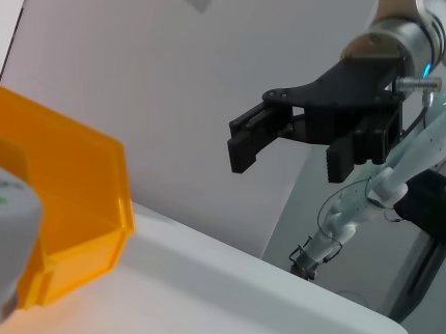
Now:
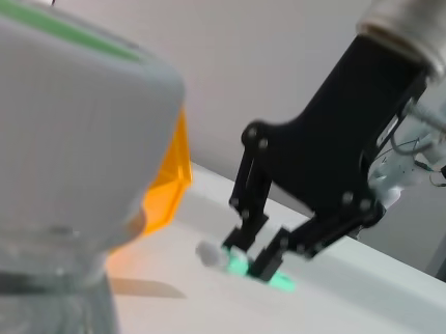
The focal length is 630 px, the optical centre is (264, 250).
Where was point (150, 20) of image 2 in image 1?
[102, 72]
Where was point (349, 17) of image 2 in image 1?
[289, 70]
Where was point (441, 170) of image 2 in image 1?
[393, 207]
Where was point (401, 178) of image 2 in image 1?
[356, 215]
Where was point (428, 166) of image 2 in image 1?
[381, 203]
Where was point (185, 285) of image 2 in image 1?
[128, 328]
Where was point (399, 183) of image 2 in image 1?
[354, 219]
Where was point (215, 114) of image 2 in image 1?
[165, 160]
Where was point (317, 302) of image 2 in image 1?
out of view
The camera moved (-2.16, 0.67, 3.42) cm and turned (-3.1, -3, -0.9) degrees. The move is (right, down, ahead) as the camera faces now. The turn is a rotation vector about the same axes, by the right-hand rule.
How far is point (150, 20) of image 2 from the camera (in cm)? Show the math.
Same point in image 1: (102, 72)
Lens distortion: small
Corrected for the turn = (102, 72) rotated by (3.1, 3, 0.9) degrees = (137, 35)
Shift in y = 35 - 20 = 15 px
Pixels from centre = 35 - 250 = -215 px
Depth = (focal length * move down - pixels from centre * move ahead) / shift = (630 * 0.67 - (-215) * 3.42) / 15 = (422.1 - (-735.3)) / 15 = 1157.4 / 15 = 77.2 cm
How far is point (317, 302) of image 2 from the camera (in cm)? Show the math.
Same point in image 1: out of view, so can't triangulate
Depth by eye: about 52.6 cm
